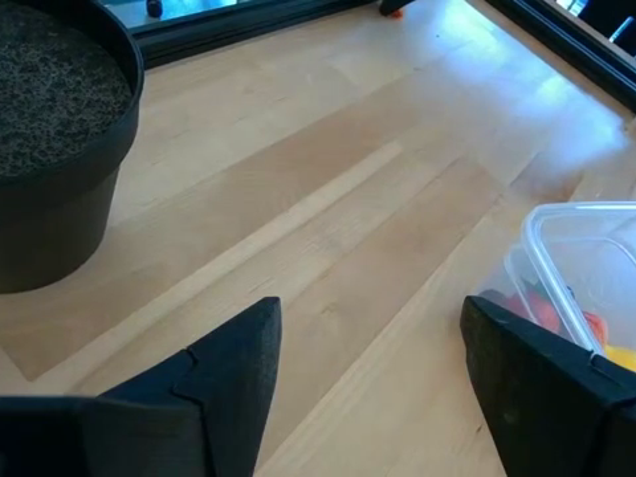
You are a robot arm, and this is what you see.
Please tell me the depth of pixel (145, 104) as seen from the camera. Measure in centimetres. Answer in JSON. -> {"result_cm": 29.6}
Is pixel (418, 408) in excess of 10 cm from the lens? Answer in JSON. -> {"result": true}
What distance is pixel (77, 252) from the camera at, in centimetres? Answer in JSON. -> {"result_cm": 20.4}
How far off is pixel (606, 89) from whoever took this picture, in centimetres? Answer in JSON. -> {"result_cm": 56.4}
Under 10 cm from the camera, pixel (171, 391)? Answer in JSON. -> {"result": true}
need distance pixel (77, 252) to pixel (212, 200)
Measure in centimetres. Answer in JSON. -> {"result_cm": 8.7}
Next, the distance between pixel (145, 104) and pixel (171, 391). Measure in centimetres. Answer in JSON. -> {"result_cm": 27.9}
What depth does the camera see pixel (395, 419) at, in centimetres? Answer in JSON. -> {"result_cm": 22.9}
